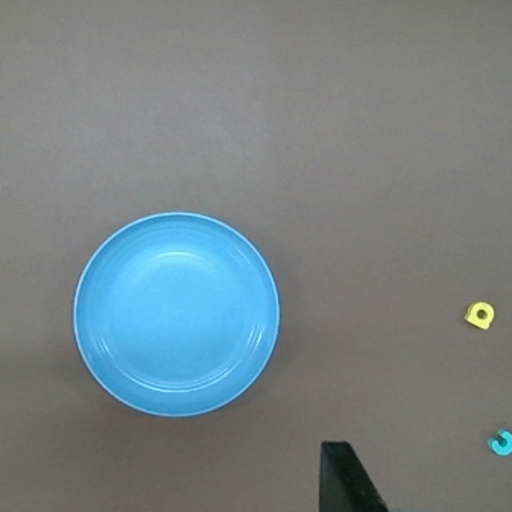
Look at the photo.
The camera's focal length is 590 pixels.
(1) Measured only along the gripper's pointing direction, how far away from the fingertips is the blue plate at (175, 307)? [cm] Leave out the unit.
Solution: 41.6
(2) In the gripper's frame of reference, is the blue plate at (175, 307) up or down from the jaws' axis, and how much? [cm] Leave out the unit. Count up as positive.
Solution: -4.9
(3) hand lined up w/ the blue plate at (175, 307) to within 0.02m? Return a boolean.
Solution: False
